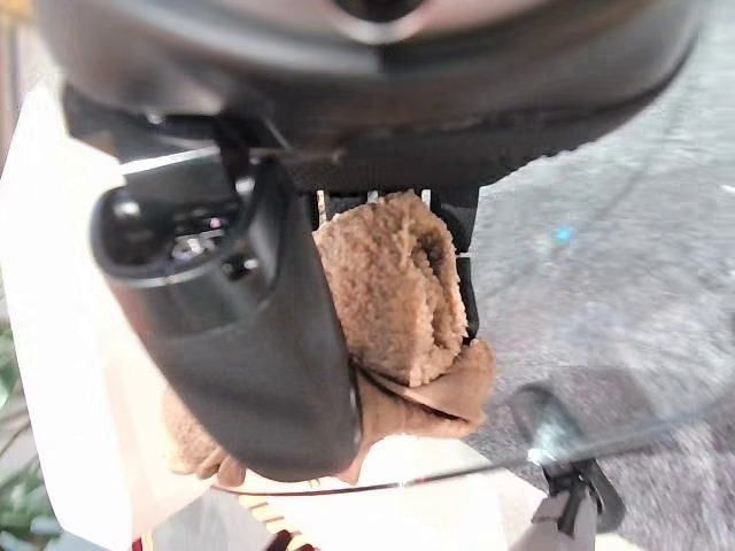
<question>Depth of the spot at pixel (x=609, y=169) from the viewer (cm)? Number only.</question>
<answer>41.2</answer>
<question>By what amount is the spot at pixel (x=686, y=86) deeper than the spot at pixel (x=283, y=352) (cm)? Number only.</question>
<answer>29.4</answer>
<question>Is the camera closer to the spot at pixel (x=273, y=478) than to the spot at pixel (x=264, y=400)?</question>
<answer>no</answer>
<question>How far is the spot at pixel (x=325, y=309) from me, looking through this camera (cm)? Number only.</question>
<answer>7.7</answer>
